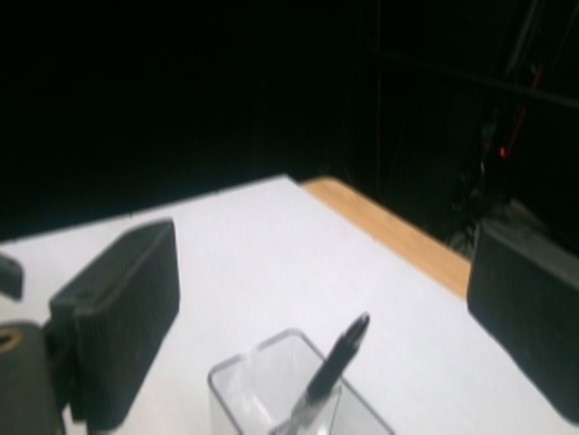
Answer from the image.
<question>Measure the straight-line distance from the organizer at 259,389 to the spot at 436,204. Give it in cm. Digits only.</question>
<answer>157.6</answer>
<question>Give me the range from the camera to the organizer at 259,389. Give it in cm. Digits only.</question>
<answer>23.2</answer>
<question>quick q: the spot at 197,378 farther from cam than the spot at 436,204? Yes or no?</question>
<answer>no</answer>
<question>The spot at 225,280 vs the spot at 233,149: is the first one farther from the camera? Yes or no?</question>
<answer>no</answer>
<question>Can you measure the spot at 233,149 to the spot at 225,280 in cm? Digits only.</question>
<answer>75.4</answer>
